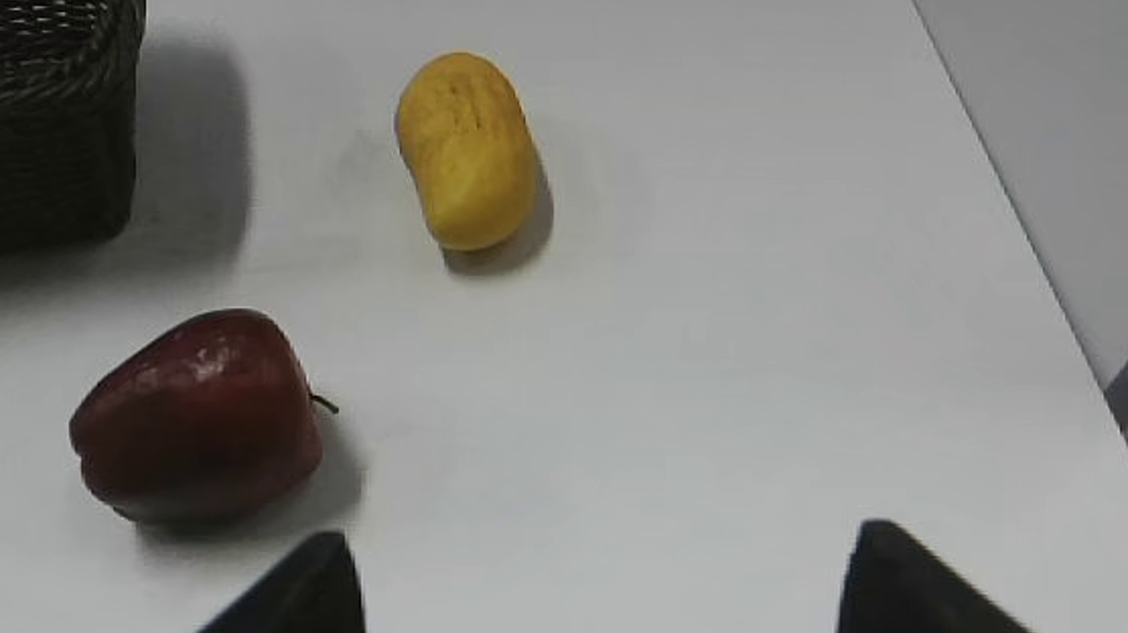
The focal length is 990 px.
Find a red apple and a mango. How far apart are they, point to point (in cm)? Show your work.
Red apple: at (191, 416), depth ~ 35.0 cm
Mango: at (469, 149), depth ~ 46.4 cm
Offset in the image plane ~ 14.7 cm
Depth offset = 46.4 - 35.0 = 11.4 cm
Straight-line distance = sqrt(offset in the image plane**2 + depth offset**2) = sqrt(14.7**2 + 11.4**2) = 18.6 cm
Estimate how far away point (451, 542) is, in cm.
39.2
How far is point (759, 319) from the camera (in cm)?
46.5
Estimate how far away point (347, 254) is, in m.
0.489
